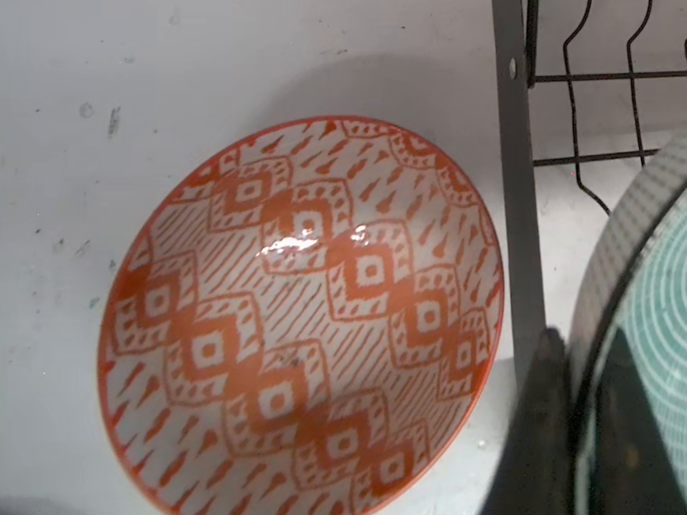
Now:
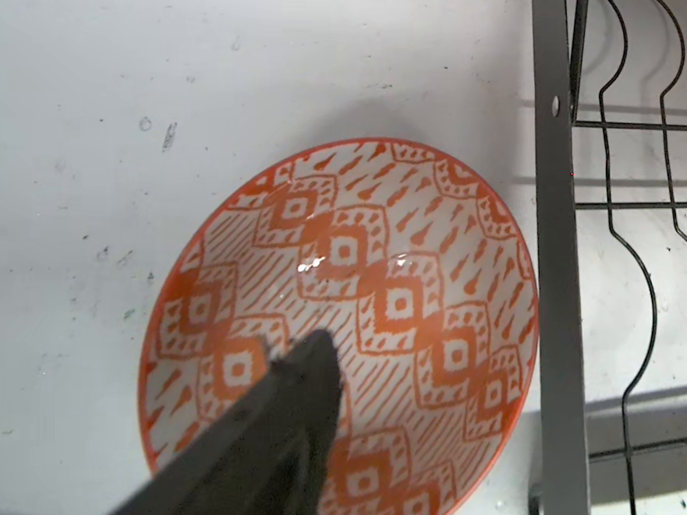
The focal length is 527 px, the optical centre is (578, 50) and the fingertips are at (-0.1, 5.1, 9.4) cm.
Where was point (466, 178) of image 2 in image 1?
[423, 150]
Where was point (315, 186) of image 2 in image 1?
[267, 168]
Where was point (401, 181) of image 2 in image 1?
[358, 155]
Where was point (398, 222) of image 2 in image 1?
[361, 192]
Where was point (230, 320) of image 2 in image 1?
[195, 304]
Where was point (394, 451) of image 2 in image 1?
[373, 411]
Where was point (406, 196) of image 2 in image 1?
[366, 168]
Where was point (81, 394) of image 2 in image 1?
[55, 383]
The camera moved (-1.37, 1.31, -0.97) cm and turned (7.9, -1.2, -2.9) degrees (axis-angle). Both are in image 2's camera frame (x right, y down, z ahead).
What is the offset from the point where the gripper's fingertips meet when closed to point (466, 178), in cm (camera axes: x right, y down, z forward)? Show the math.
Same point in image 1: (423, 150)
Lens distortion: small
Corrected for the turn = (423, 150) rotated by (-7.9, 1.2, 2.9) degrees = (423, 219)
Parallax in x = 423 - 466 = -43 px
Pixels from centre = 423 - 578 = -155 px
Depth = (focal length * move right - pixels from centre * move ahead) / parallax = (527 * (-1.37) - (-155) * (-0.97)) / (-43) = (-721.99 - 150.35) / (-43) = -872.34 / (-43) = 20.3 cm
Right of the camera ~ -4.3 cm
Down from the camera ~ 4.6 cm
Offset = (right, down, depth) - fingertips = (-4.3, 4.6, 20.3) - (-0.1, 5.1, 9.4) = (-4.2, -0.5, 10.9) cm
Would the fingertips close on that exact spot? no
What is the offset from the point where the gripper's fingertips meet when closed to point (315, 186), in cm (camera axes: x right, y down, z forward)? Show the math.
Same point in image 1: (267, 168)
Lens distortion: small
Corrected for the turn = (267, 168) rotated by (-7.9, 1.2, 2.9) degrees = (262, 229)
Parallax in x = 262 - 315 = -53 px
Pixels from centre = 262 - 578 = -316 px
Depth = (focal length * move right - pixels from centre * move ahead) / parallax = (527 * (-1.37) - (-316) * (-0.97)) / (-53) = (-721.99 - 306.52) / (-53) = -1028.51 / (-53) = 19.4 cm
Right of the camera ~ -9.7 cm
Down from the camera ~ 4.7 cm
Offset = (right, down, depth) - fingertips = (-9.7, 4.7, 19.4) - (-0.1, 5.1, 9.4) = (-9.6, -0.4, 10.0) cm
Would the fingertips close on that exact spot? no
